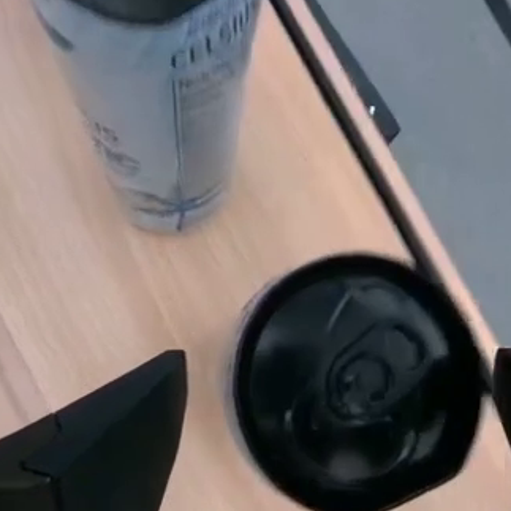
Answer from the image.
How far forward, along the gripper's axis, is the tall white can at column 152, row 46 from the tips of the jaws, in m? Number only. 0.029
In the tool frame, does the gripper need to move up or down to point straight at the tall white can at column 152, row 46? up
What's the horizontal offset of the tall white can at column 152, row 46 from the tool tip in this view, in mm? 44 left
